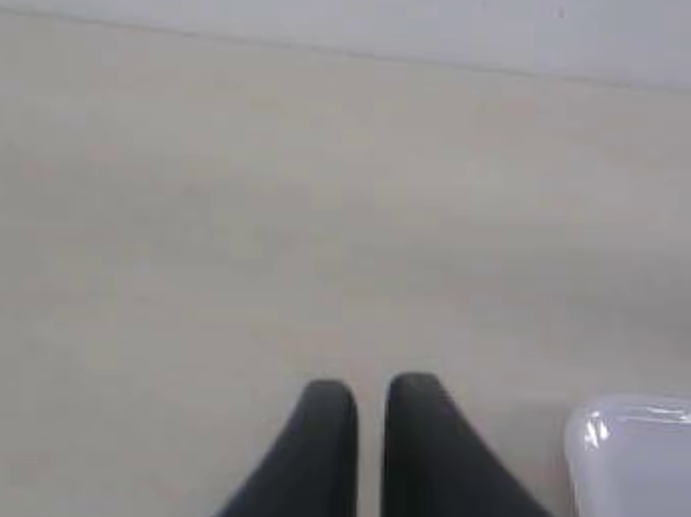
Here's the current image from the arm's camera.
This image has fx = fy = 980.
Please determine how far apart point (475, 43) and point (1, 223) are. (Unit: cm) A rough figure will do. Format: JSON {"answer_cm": 33}
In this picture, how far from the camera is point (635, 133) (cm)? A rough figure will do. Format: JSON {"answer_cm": 62}
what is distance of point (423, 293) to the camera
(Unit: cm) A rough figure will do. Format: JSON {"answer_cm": 46}
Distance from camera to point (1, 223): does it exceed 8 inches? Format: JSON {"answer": true}
